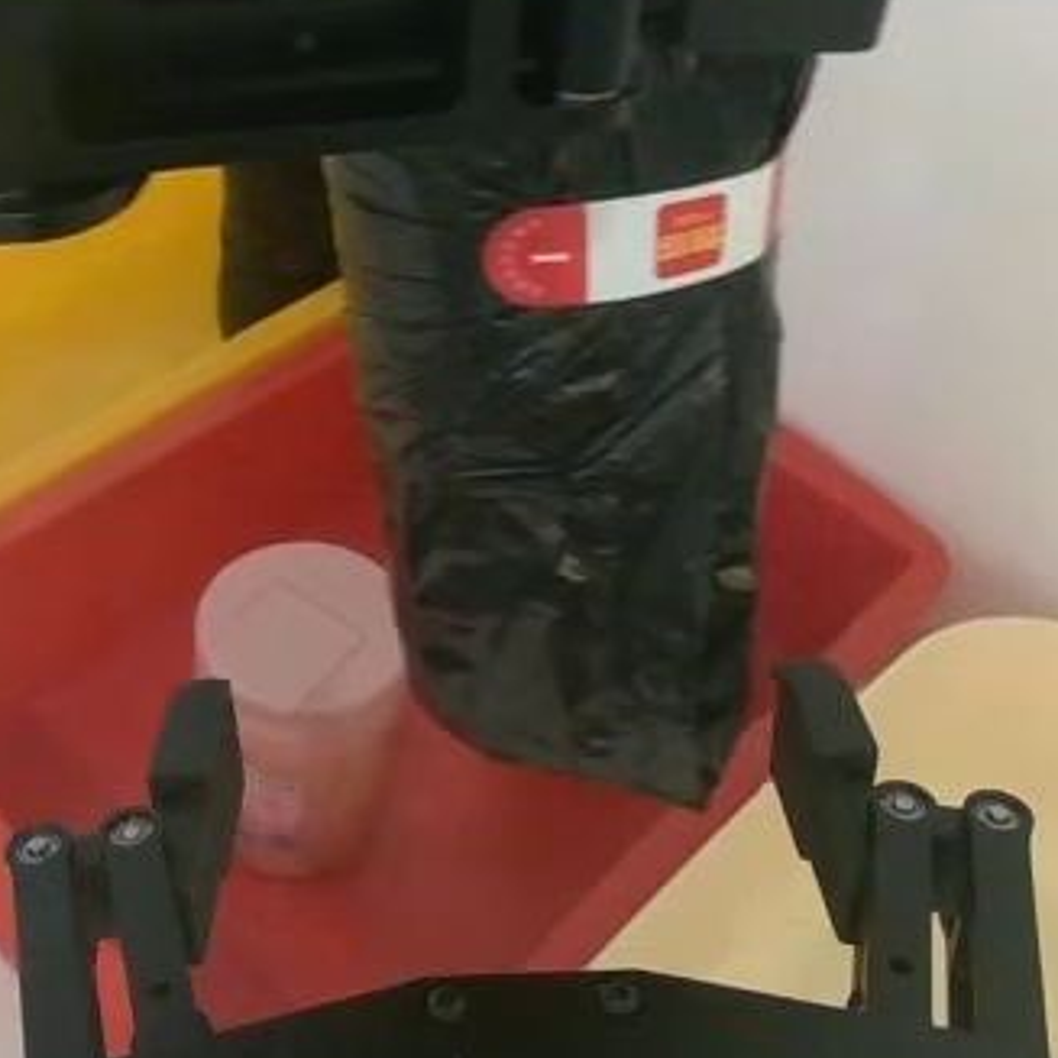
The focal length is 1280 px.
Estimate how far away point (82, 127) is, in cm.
9.3
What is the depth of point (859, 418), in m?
0.36
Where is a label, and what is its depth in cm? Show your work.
Pixel: (626, 247)
Edge pixels: (490, 272), (779, 214)
Apparent size = √((779 − 490)² + (272 − 214)²) = 295 px
Physical size ≈ 3.2 cm
Distance = focal length × physical size ÷ apparent size = 1280 × 3.2 ÷ 295 = 13.9 cm
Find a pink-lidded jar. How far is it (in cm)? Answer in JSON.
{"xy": [296, 619], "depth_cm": 28.9}
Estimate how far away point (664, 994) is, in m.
0.10
